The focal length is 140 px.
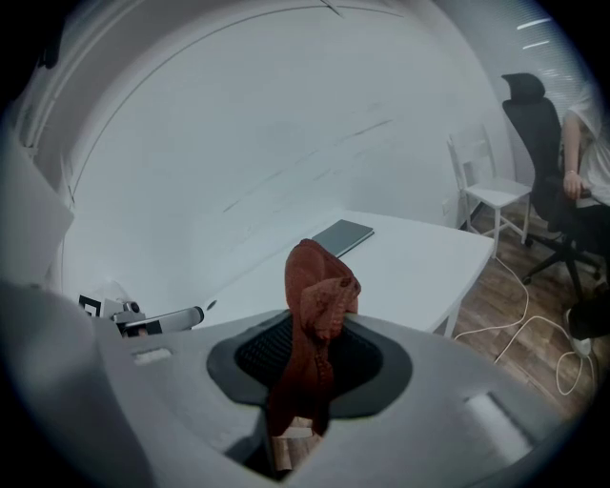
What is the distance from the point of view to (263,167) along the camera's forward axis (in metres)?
0.619

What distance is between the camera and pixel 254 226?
0.683 meters

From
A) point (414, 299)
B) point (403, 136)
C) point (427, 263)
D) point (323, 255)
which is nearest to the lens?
point (323, 255)

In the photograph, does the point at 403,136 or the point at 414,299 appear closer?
the point at 414,299

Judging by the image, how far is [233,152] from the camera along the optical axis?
0.577m

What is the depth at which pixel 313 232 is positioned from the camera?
714 millimetres

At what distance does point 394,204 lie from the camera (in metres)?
0.767

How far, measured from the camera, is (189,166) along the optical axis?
0.551 metres

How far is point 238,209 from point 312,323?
684 millimetres

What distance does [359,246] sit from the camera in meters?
0.390

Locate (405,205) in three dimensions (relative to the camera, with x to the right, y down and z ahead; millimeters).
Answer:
(619, -231, 782)

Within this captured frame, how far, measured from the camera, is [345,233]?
1.573ft

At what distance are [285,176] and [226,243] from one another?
44.5 cm

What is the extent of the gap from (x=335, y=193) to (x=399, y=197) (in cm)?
42.5

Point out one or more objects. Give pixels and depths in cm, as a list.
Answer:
- rust-red cloth [315,329]: 9.0 cm
- notebook [342,236]: 47.0 cm

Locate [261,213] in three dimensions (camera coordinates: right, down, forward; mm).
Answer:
(-216, -138, 674)

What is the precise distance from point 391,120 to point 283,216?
86.4 centimetres

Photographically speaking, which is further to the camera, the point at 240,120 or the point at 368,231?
the point at 240,120
